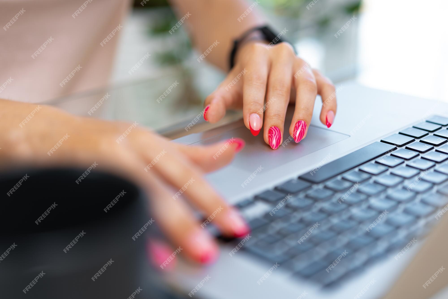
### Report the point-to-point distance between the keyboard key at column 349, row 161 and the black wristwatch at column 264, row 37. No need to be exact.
266 mm

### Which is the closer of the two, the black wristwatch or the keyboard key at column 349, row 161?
The keyboard key

